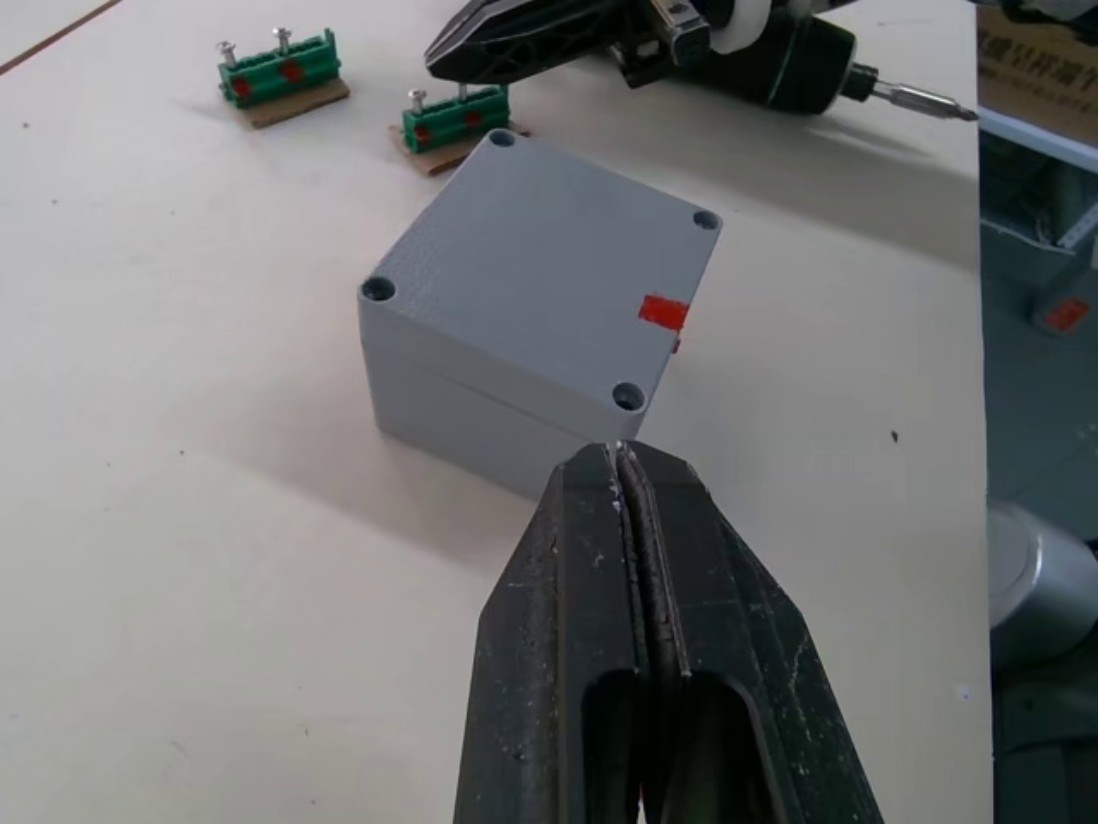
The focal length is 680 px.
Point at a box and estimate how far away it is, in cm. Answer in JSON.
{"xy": [524, 309], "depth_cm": 15.9}
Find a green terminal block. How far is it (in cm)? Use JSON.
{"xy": [455, 119], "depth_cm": 25.9}
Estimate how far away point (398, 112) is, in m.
0.278
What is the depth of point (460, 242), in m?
0.167
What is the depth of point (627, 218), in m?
0.182
